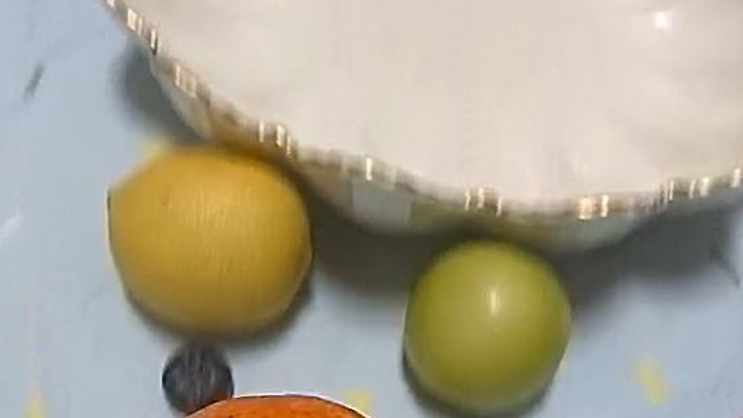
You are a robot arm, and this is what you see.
Input: If you removed whichever of the green apple or the blueberry is further left in the image, which would remain?
A) the blueberry B) the green apple
Output: B
Input: Which word wrongly describes where the blueberry is relative to the green apple, left or right?
A) left B) right
Output: B
Input: Is the horizontal gap from the lemon to the left edge bigger than half the image width?
A) yes B) no
Output: B
Input: A hand reaching in from which edge of the photo is more likely to knock the lemon, right or left?
A) right B) left
Output: B
